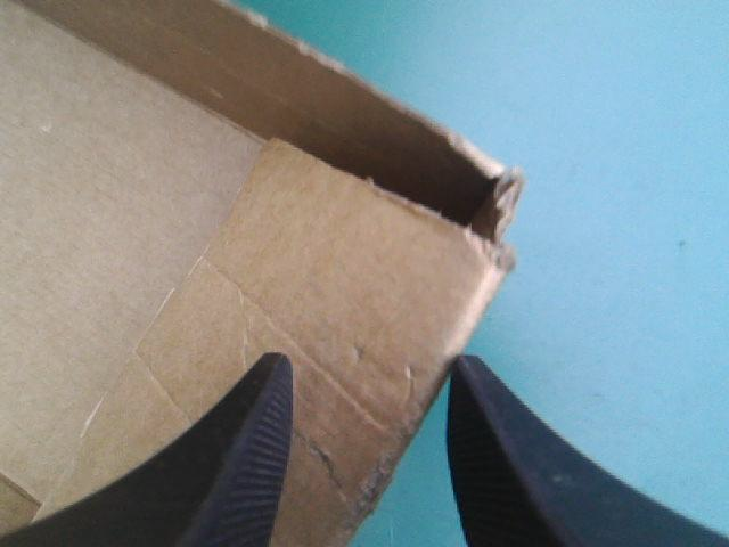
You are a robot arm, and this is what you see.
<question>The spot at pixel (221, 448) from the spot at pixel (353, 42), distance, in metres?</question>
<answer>Roughly 0.196 metres</answer>
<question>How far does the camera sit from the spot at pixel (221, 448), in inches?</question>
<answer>Roughly 3.2 inches</answer>
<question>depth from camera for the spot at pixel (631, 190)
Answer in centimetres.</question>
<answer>Roughly 22.2 centimetres</answer>
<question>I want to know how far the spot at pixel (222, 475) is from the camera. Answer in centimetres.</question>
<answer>Roughly 7.4 centimetres</answer>
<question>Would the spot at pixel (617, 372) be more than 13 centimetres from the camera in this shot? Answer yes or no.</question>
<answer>Yes</answer>
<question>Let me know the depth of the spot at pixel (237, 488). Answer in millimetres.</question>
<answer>Roughly 77 millimetres</answer>
